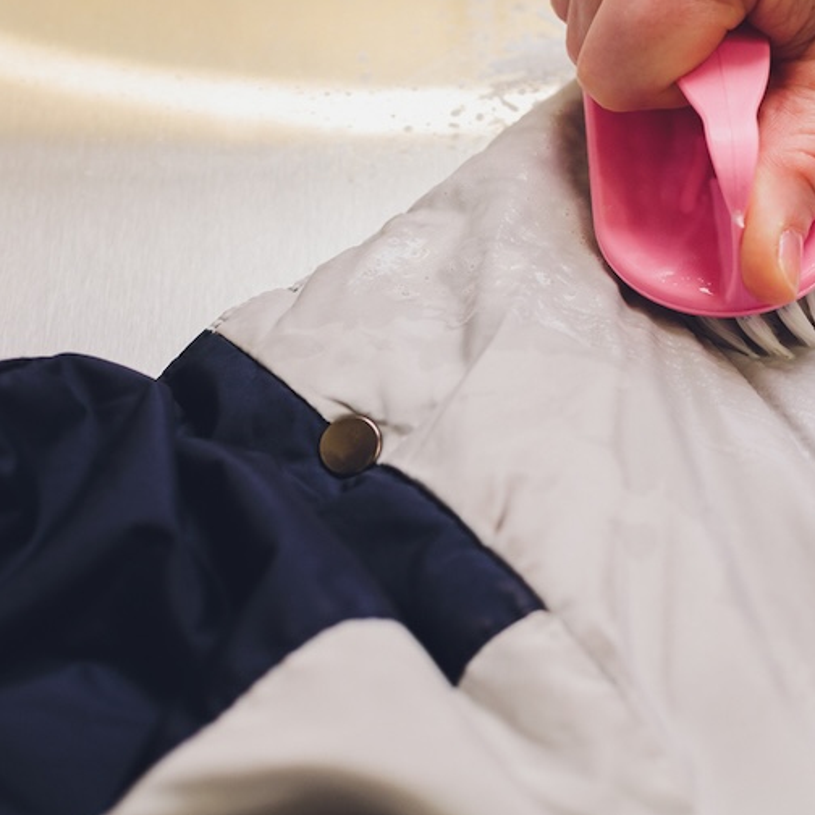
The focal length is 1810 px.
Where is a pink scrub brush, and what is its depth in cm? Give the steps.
Position in the image: (704, 209)
Edges: (591, 99), (809, 343)
Size in the image = √((809 - 591)² + (343 - 99)²) = 327 px
Real size ≈ 6.8 cm
Distance = focal length × real size / size in the image = 1810 × 6.8 / 327 = 37.6 cm
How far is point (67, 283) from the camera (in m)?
0.408
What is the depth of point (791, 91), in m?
0.384
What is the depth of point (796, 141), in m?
0.372
